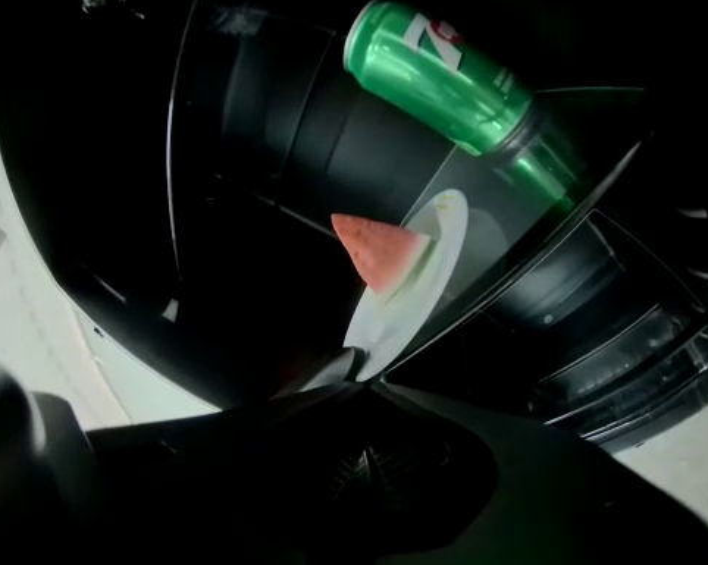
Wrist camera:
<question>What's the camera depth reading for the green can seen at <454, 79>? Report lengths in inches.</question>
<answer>3.6 inches.</answer>
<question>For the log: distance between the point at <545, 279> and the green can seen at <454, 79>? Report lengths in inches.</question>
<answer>16.3 inches.</answer>
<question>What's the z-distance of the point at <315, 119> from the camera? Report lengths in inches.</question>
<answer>10.1 inches.</answer>
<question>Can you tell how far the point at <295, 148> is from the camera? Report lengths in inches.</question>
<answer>11.5 inches.</answer>
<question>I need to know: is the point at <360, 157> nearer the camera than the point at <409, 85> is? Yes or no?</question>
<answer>No.</answer>
